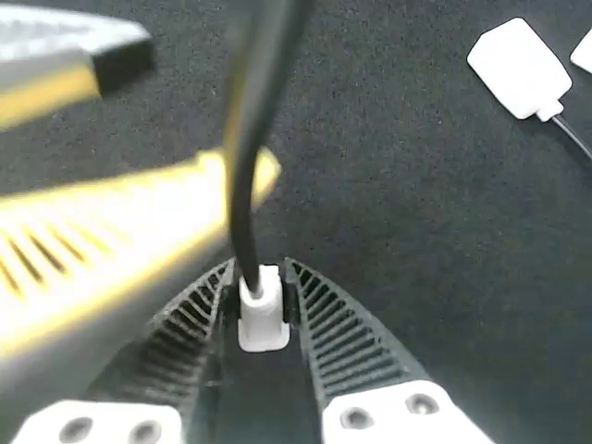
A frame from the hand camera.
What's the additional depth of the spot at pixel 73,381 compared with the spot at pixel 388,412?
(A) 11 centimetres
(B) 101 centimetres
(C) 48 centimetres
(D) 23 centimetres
A
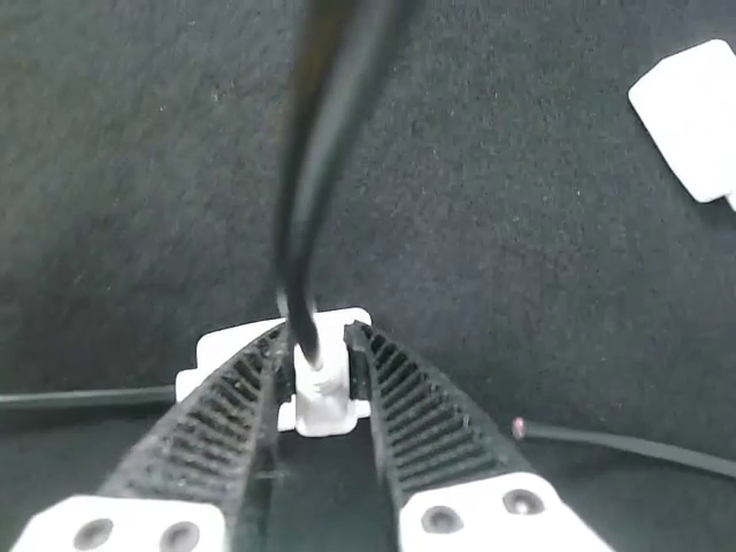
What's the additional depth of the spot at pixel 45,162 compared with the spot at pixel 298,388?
3 centimetres
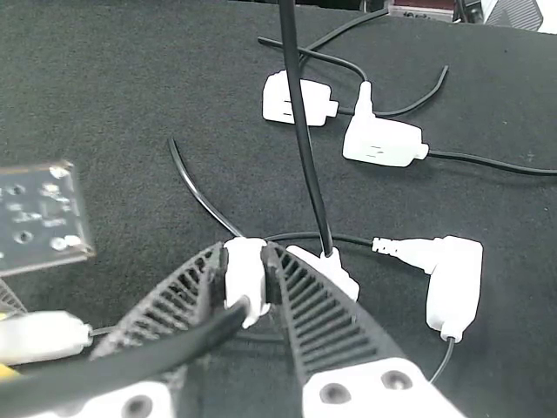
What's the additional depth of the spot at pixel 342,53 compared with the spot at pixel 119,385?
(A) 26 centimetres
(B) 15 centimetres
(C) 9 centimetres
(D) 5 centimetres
A
